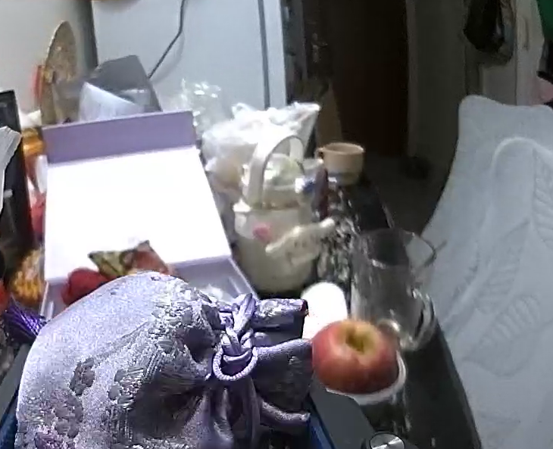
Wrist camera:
I'd like the distance from the camera to the surface at 155,336. Use centimeters. Round it.
Answer:
8 centimetres
I'd like the distance from the camera to the surface at 254,176. Use centimeters. Round it.
Answer:
53 centimetres
I'd like the distance from the camera to the surface at 132,117. Use centimeters. Round it.
Answer:
64 centimetres
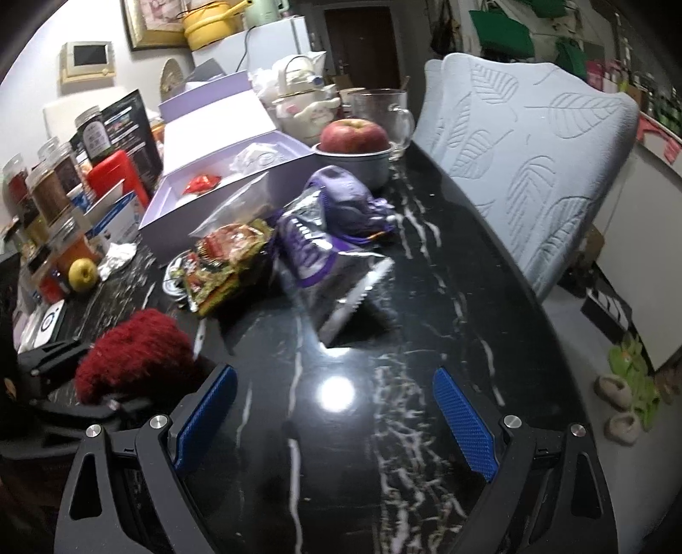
I'd like the distance from the camera to the surface at 250,244. Use centimeters. Round it.
Answer:
19 centimetres
I'd like the distance from the camera to the surface at 238,421. Use centimeters. Round it.
Answer:
14 centimetres
I'd like the distance from the camera to the surface at 346,181. Use centimeters. Round it.
Answer:
21 centimetres
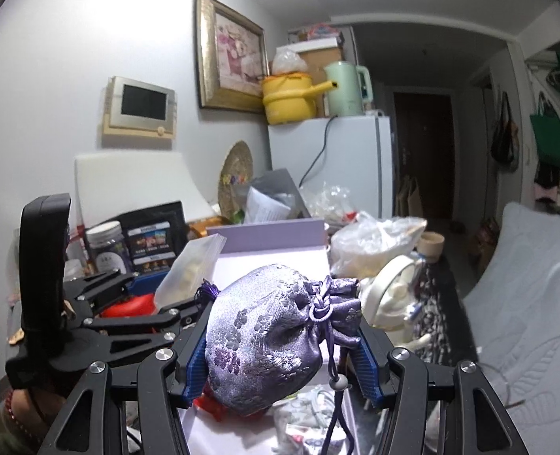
I'd like the distance from the camera to the surface at 169,60. Use centimeters. Round it.
Answer:
57 centimetres
I'd like the distance from the camera to the surface at 366,185. Use centimeters. Round it.
Answer:
91 centimetres
I'd like the distance from the camera to the surface at 232,93. Use centimeters. Round it.
Answer:
80 centimetres
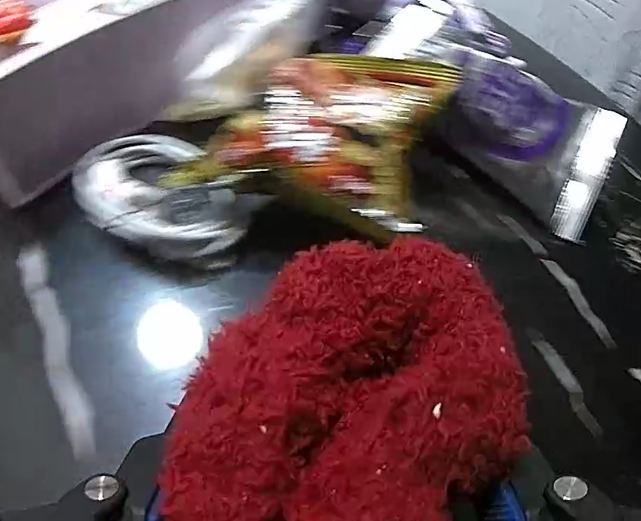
I'd like the distance from the camera to the surface at 459,491. Use centimeters. Round it.
Answer:
7 centimetres
I'd like the distance from the camera to the surface at 334,299. Use centimeters. Round it.
Answer:
10 centimetres
I'd like the distance from the camera to the surface at 633,327. Use centimeters. Round it.
Answer:
17 centimetres
